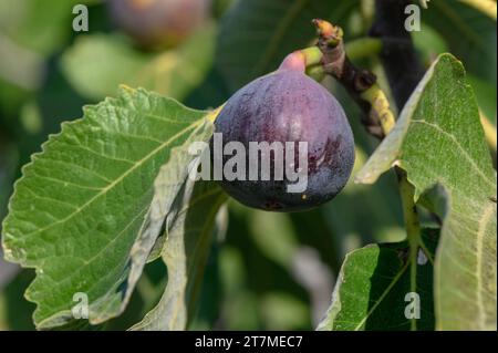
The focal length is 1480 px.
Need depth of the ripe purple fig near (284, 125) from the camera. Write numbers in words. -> nineteen inches
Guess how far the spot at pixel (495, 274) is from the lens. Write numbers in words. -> eighteen inches
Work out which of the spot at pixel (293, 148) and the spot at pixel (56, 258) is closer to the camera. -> the spot at pixel (293, 148)
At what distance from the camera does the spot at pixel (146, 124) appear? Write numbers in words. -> twenty-two inches
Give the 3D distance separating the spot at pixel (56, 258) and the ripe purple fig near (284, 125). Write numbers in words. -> five inches
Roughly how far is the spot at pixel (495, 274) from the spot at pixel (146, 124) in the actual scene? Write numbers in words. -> six inches
